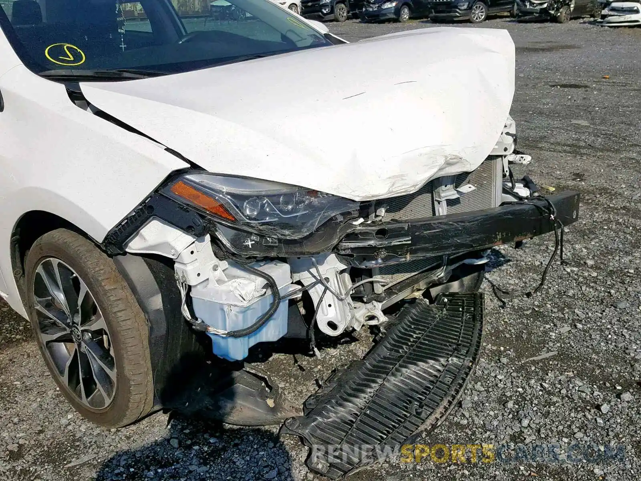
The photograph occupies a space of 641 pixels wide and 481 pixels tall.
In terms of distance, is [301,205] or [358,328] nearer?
[301,205]

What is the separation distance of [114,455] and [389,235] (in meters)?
1.54

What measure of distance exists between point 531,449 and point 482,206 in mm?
1151

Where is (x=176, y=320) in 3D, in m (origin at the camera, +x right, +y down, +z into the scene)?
(-0.59, 0.33, 2.42)

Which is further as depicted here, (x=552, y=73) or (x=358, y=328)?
(x=552, y=73)

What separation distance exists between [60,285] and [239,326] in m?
0.92

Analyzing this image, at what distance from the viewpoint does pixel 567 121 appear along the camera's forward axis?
25.0ft

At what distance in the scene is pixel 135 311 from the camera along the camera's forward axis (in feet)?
7.77

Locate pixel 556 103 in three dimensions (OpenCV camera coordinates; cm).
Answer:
(340, -198, 857)

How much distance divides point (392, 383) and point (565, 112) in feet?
21.2

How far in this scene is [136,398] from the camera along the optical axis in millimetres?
2484

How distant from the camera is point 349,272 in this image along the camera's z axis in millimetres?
2688

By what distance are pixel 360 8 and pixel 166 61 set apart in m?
21.0

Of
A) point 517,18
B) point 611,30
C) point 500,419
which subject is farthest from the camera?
point 517,18

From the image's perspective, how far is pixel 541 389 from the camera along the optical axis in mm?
2922

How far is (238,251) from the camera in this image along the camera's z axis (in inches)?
86.1

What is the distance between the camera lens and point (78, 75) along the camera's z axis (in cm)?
267

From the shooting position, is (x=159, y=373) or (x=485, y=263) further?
(x=485, y=263)

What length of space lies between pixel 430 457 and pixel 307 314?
33.0 inches

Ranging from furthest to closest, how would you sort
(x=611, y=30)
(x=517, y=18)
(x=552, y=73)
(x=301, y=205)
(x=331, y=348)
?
1. (x=517, y=18)
2. (x=611, y=30)
3. (x=552, y=73)
4. (x=331, y=348)
5. (x=301, y=205)

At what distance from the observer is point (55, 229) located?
8.57 ft

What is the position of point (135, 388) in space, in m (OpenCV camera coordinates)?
(-0.77, 0.61, 2.46)

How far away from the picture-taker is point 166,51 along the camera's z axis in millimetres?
3062
